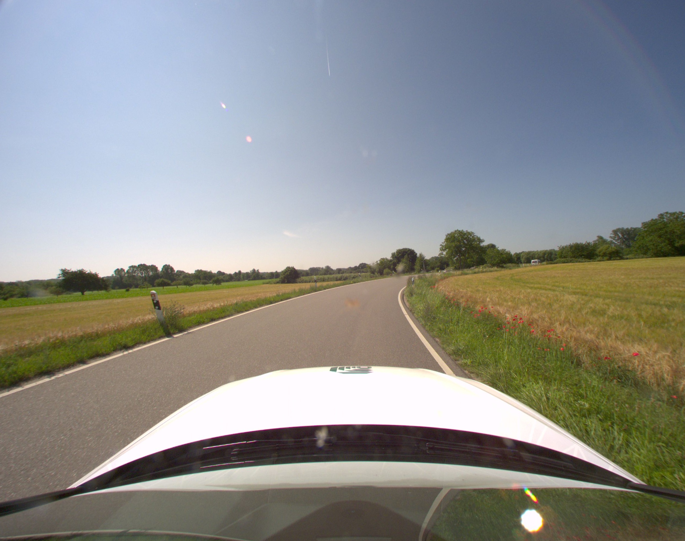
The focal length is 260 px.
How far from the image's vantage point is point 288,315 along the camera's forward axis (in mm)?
8742

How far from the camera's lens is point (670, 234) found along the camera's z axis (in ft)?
238

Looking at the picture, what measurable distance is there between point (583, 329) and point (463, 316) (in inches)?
107

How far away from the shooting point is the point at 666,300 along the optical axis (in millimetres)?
9324

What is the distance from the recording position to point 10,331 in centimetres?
1080

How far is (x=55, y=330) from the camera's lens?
9.90 metres

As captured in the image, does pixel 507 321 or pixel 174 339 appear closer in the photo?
pixel 174 339

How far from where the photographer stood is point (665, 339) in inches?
176

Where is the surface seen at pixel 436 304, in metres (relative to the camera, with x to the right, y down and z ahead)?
(3.12, 1.24, 8.93)

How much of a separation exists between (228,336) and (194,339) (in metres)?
0.70

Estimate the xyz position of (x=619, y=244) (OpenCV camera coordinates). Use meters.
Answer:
(82.86, -7.35, 78.07)

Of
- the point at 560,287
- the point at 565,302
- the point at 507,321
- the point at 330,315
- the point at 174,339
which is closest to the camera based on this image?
the point at 174,339

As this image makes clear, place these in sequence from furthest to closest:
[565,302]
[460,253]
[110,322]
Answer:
[460,253] > [110,322] > [565,302]

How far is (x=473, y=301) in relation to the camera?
9580mm

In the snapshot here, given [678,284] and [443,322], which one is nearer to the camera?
[443,322]

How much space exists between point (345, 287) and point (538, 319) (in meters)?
16.3

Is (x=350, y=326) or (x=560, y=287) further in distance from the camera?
(x=560, y=287)

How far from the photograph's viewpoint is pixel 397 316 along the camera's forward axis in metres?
8.39

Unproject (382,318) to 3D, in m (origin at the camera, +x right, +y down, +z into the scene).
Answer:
(1.09, 1.51, 7.87)

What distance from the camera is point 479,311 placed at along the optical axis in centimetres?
787

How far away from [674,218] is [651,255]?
1181 cm

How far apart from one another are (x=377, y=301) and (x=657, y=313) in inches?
342

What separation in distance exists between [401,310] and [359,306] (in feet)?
6.15
